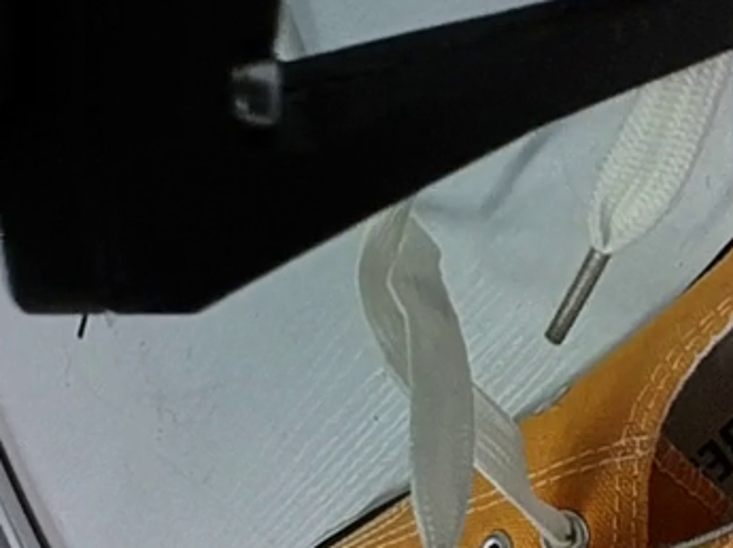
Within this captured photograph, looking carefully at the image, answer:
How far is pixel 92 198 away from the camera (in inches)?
2.23

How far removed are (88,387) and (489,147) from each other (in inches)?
10.63

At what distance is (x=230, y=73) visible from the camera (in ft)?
0.191

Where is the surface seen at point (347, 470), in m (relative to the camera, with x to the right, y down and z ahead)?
(-0.007, 0.062, 0.226)

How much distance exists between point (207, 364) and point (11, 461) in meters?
0.153

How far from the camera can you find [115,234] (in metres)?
0.059

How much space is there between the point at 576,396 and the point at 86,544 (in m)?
0.248

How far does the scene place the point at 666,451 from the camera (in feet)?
0.417

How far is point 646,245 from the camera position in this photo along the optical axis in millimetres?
183

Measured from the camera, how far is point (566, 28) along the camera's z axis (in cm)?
7.4

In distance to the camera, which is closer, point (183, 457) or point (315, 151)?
point (315, 151)

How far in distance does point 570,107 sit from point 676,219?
11.7 cm

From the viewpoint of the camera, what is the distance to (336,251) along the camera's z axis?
0.237 m

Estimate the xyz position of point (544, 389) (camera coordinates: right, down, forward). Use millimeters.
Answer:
(48, 32, 195)

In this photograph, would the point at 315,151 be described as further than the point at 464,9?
No

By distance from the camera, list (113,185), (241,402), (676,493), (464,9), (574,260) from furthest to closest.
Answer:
(241,402) → (464,9) → (574,260) → (676,493) → (113,185)

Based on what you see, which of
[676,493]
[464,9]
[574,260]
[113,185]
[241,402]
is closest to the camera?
[113,185]

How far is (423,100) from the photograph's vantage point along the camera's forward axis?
0.229 ft

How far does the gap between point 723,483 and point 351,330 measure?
0.120 metres

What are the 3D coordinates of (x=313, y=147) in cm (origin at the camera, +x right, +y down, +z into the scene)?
(-0.5, -1.1, 6.5)

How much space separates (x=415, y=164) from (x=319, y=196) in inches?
0.43

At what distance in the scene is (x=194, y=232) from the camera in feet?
0.204

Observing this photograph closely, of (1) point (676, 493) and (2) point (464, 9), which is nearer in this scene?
(1) point (676, 493)
